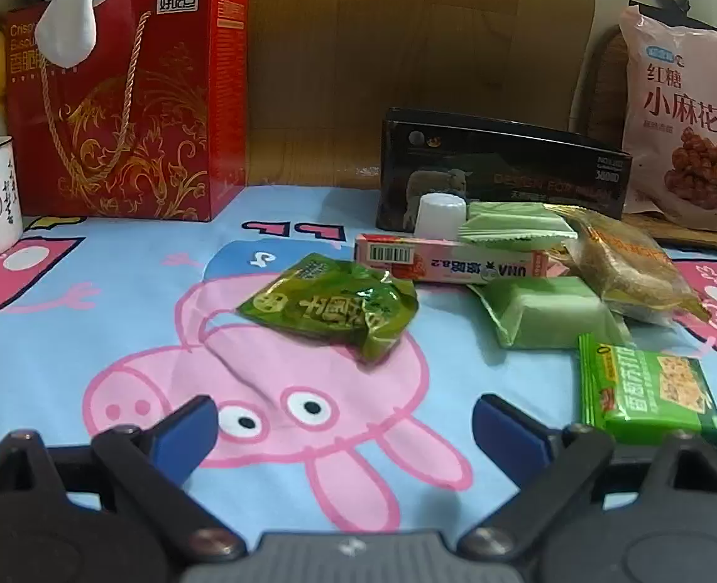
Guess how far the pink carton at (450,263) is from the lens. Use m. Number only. 0.268
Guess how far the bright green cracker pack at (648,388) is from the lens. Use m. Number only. 0.175
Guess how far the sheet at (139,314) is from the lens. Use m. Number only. 0.232
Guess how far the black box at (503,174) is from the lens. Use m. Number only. 0.323
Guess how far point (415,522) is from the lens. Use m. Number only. 0.142
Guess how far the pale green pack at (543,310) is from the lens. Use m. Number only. 0.223
